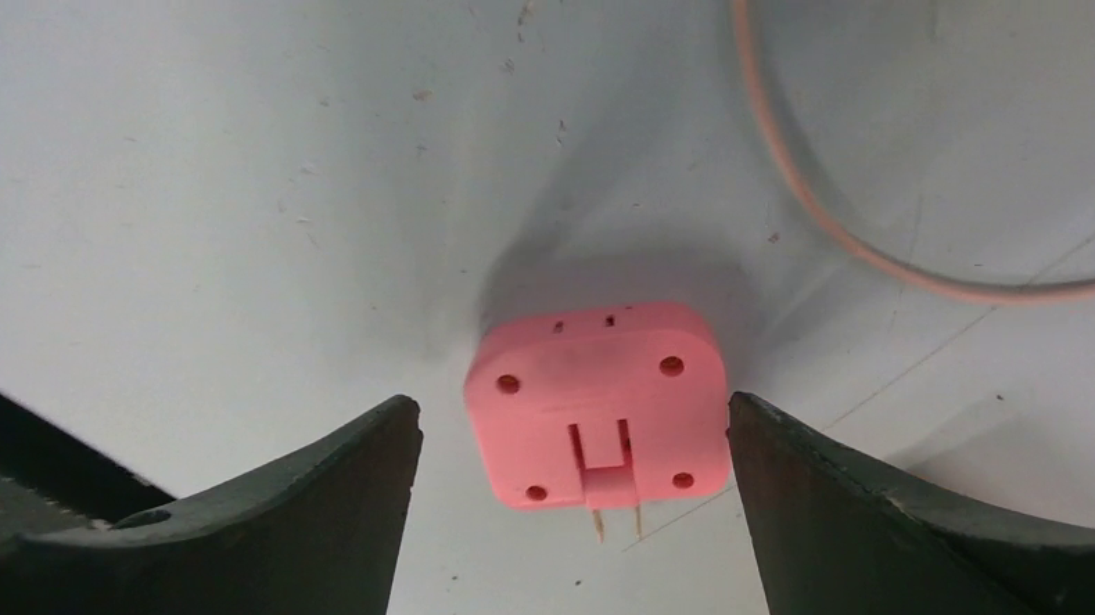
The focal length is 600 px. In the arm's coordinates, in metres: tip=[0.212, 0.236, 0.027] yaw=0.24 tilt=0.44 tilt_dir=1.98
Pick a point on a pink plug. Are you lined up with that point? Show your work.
Pink plug: pixel (596, 391)
Spot straight below the gripper: (572, 403)
Gap right in the image ≈ 0.006 m
Gap up in the image ≈ 0.005 m
Image right, in the arm's axes = (cos(yaw), sin(yaw)) = (cos(0.24), sin(0.24)) = (0.971, 0.238)
Image up, in the arm's axes = (-sin(yaw), cos(yaw)) = (-0.238, 0.971)
Move = gap right × image right + gap up × image up = 0.006 × (0.971, 0.238) + 0.005 × (-0.238, 0.971) = (0.005, 0.006) m
New position = tip + move = (0.212, 0.236) + (0.005, 0.006) = (0.217, 0.242) m
Distance to move = √(0.005² + 0.006²) = 0.008 m
Lined up (within 0.02 m)? 0.008 < 0.02, so yes
